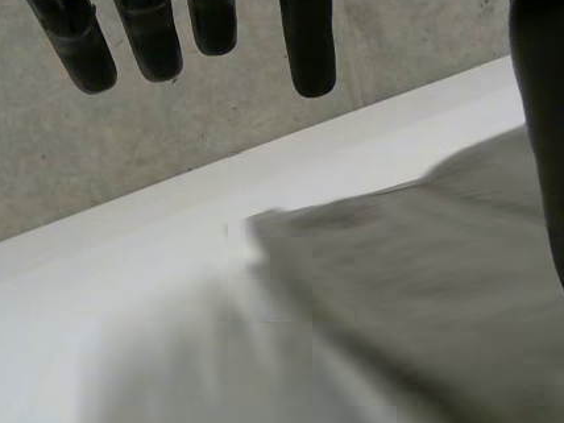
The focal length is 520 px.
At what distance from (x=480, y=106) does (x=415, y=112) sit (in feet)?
0.228

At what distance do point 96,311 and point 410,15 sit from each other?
51.0cm

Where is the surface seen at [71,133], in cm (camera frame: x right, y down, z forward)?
(-21.9, -8.1, 55.5)

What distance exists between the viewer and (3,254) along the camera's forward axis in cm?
51.9

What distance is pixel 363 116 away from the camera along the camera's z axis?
0.612 m

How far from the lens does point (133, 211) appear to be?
532 millimetres

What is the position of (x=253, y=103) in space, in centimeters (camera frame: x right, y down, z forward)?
(-3.2, -12.5, 60.7)

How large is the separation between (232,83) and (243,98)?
2.0cm

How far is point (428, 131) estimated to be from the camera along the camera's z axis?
496mm

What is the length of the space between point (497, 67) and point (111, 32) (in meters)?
0.460

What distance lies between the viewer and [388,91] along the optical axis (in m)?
0.656

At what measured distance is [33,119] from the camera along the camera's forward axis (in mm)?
540

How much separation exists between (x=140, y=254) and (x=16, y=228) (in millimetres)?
206

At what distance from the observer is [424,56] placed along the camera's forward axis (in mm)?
662

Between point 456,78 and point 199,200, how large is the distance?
1.215 feet

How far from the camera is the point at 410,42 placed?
0.650 m

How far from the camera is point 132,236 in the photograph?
1.555 feet

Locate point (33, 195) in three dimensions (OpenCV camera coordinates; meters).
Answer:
(-0.259, -0.016, 0.557)
